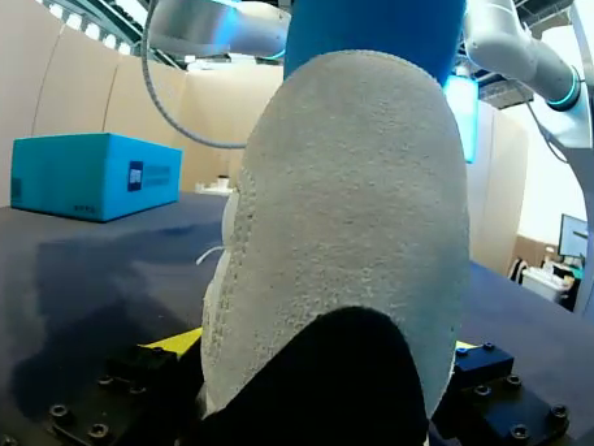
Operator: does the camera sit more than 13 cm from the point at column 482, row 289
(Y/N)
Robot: Y
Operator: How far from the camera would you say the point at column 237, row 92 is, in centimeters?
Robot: 226.7 cm
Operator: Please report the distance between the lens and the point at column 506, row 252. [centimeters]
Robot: 226.7 cm
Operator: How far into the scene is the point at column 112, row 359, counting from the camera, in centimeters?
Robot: 5.9 cm
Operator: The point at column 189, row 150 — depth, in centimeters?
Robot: 240.9 cm
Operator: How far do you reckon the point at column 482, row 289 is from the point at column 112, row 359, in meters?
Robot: 0.370 m
